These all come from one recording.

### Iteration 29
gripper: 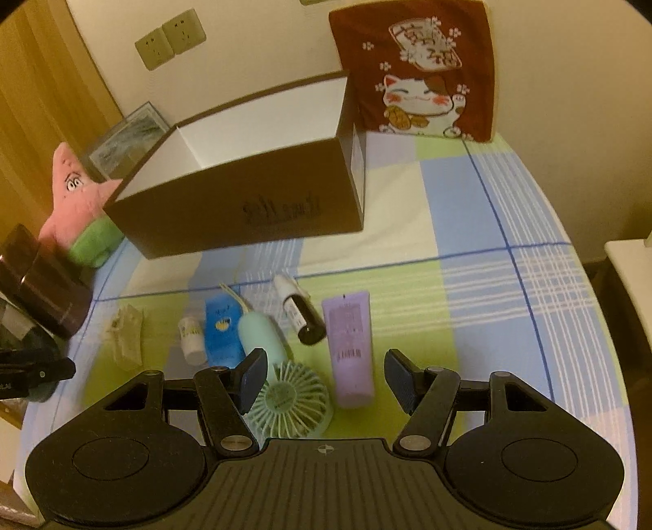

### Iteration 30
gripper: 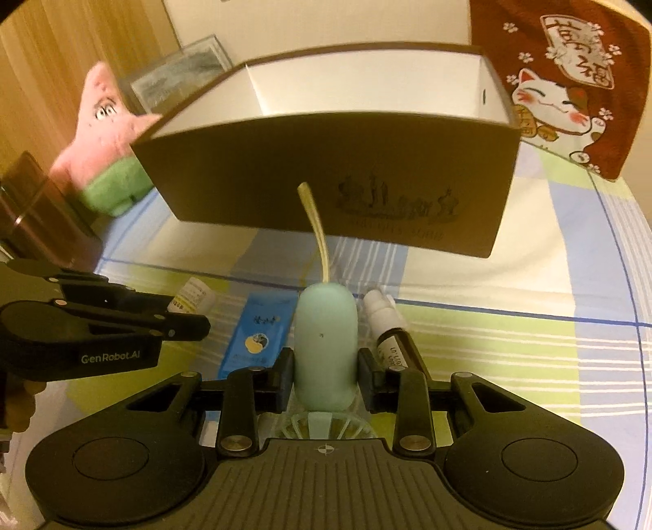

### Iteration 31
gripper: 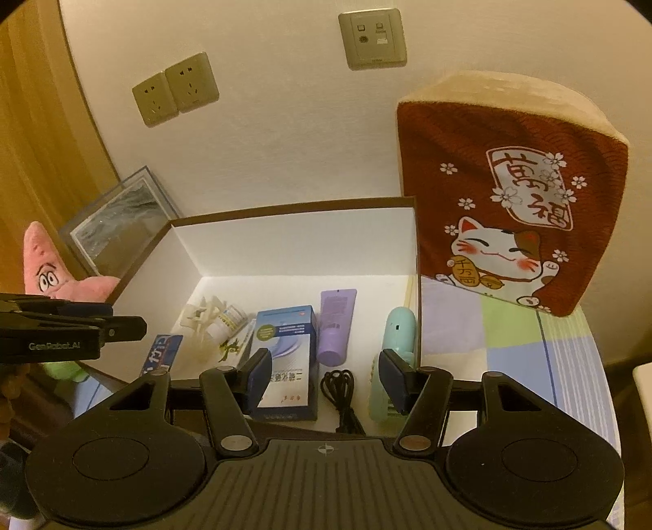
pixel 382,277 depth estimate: 39.0cm
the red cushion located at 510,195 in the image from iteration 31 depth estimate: 24.3cm
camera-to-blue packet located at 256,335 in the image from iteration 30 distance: 22.4cm
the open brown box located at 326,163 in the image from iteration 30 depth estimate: 20.1cm
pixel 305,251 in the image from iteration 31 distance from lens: 38.7cm
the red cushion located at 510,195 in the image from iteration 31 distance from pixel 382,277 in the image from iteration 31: 19.4cm
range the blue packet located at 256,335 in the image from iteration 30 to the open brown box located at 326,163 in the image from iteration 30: 13.5cm
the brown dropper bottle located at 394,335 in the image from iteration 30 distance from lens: 18.6cm
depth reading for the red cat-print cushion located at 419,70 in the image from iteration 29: 33.5cm
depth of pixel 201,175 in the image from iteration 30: 25.2cm
